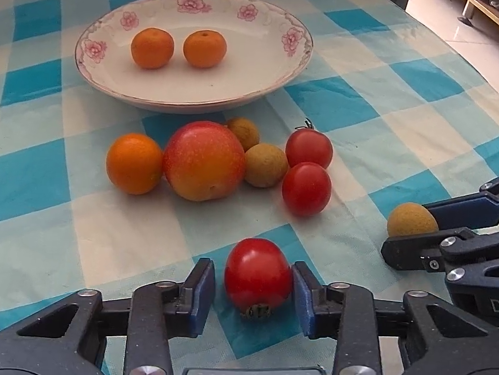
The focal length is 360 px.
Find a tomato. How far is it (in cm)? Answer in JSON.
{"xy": [258, 273], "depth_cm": 13.9}
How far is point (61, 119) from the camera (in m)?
0.229
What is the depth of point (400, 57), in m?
0.317
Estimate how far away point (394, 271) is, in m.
0.179
